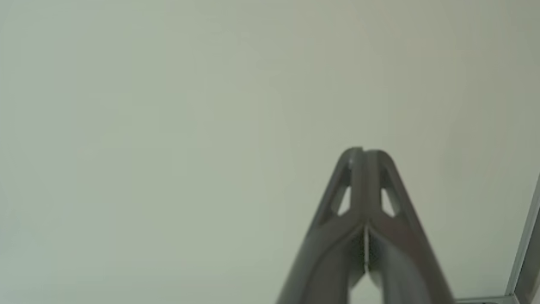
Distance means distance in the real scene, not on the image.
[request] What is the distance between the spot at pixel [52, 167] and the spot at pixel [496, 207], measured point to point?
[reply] 79.3 centimetres
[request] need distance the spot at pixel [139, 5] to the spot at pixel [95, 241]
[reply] 46.0 centimetres
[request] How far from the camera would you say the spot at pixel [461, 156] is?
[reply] 70.6 centimetres
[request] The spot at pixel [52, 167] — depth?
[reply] 77.3 centimetres
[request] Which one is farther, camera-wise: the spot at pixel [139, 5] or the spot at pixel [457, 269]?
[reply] The spot at pixel [457, 269]
